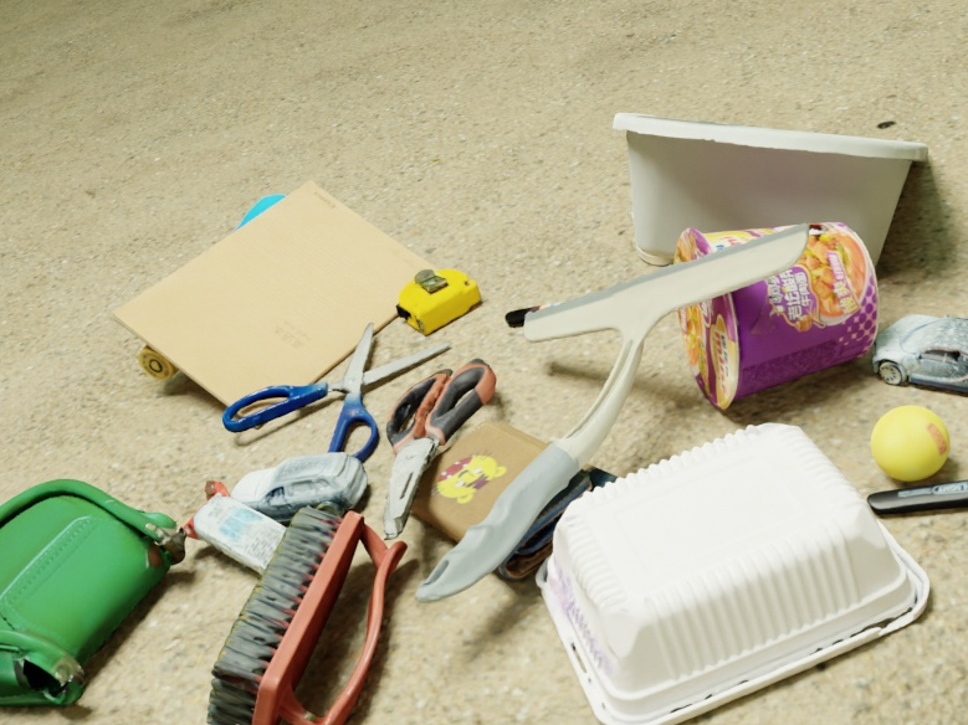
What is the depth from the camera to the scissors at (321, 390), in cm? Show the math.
Edge pixels: (224, 426), (450, 344)
True span across the line of sight ~ 17.0 cm
Apparent span = sqrt((450 - 224)**2 + (426 - 344)**2) = 240 px
Focal length ~ 1140 px
Depth = focal length * true span / apparent span = 1140 * 17.0 / 240 = 80.8 cm
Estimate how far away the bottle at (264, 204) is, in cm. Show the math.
Edge pixels: (285, 194), (148, 374)
True span across the line of sight ~ 18.7 cm
Apparent span = sqrt((285 - 148)**2 + (374 - 194)**2) = 226 px
Depth = focal length * true span / apparent span = 1140 * 18.7 / 226 = 94.3 cm
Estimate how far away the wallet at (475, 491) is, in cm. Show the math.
Edge pixels: (429, 463), (551, 548)
True span across the line of sight ~ 8.7 cm
Apparent span = sqrt((551 - 429)**2 + (548 - 463)**2) = 149 px
Depth = focal length * true span / apparent span = 1140 * 8.7 / 149 = 66.6 cm
